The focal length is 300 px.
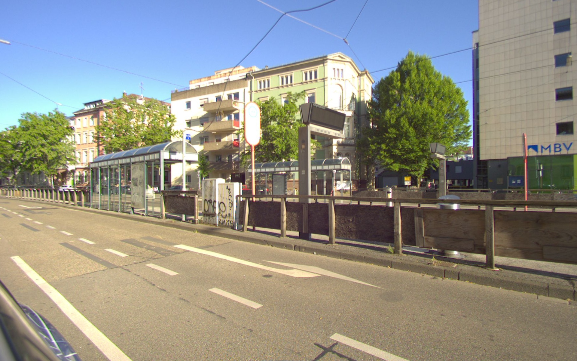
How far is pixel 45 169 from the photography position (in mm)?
55084

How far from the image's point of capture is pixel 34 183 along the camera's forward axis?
2724 inches

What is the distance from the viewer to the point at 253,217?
8.24 m

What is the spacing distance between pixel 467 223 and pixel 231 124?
37777 millimetres

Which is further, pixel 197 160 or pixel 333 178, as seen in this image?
pixel 333 178

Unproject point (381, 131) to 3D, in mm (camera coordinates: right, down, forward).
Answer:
(10143, -4812, 31072)

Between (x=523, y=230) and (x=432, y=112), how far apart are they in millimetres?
26375

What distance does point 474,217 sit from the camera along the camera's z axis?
4.78 m

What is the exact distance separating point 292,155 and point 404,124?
1114 cm

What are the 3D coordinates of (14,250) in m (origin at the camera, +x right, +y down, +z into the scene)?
(-6.10, 1.57, 6.79)

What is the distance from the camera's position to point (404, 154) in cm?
3044

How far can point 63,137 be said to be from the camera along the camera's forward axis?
54.5 metres

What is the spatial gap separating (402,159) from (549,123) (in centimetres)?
1488

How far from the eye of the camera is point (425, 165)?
33.1 metres

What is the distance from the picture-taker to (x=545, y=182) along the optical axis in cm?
2684

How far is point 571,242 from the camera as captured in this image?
13.2 ft

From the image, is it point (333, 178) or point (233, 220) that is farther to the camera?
point (333, 178)

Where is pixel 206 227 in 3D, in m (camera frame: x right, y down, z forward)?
(-2.34, 1.43, 9.10)

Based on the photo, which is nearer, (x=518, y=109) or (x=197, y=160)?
(x=197, y=160)

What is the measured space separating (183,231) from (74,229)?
13.0 ft

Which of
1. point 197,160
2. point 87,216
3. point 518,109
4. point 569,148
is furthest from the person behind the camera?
point 518,109

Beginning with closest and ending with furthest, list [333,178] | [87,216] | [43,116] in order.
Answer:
[87,216], [333,178], [43,116]

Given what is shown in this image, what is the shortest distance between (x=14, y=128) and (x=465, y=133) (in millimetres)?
69207
